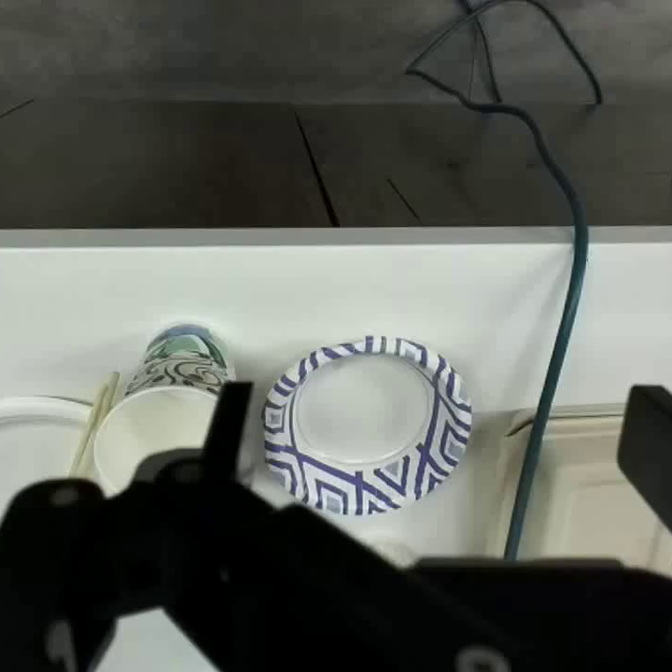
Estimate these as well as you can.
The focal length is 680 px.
the paper plate @ x=366, y=407 vs the paper cup, which is further away
Answer:
the paper plate
How wide is the paper plate @ x=366, y=407, so I know how far to open the claw (inches)? No need to be exact. Write numbers in words.
Answer:
six inches
Report the point-to-point distance between the paper cup @ x=159, y=418 and the paper plate @ x=366, y=407. In inches, please. No need to be exact. Write numbers in words.
Answer:
seven inches
